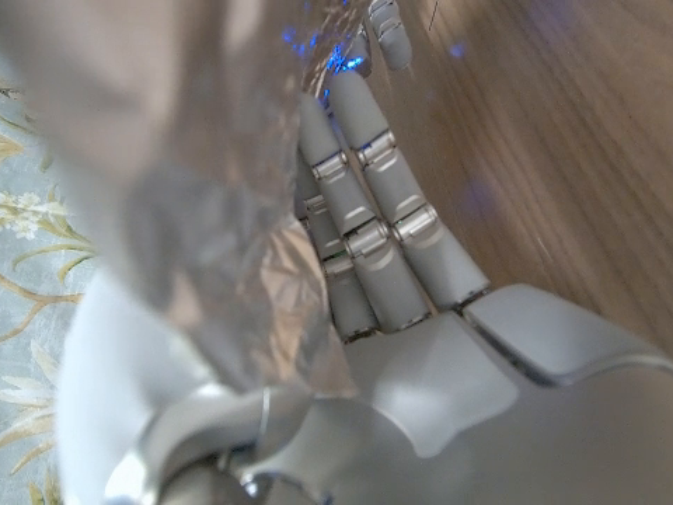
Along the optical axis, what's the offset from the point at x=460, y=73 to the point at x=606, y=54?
About -7 cm
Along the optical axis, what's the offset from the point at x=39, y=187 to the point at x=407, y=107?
About -17 cm
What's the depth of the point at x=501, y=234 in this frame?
About 19 cm
